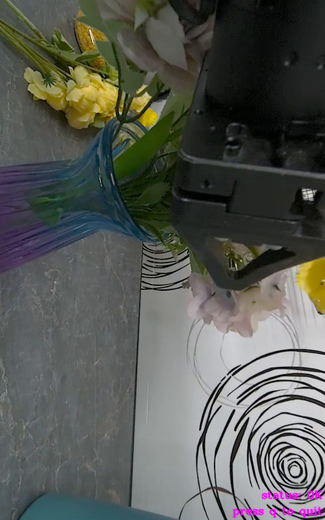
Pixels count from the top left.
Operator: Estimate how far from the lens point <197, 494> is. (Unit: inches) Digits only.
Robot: 21.2
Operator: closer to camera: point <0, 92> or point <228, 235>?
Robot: point <228, 235>
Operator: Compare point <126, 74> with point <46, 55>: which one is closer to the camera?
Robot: point <126, 74>
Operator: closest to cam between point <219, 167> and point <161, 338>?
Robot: point <219, 167>
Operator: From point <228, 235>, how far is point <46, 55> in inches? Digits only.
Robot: 22.0
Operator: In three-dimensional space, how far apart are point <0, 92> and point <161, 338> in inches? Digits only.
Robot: 19.2
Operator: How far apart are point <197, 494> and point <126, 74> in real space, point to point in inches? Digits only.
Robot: 23.6
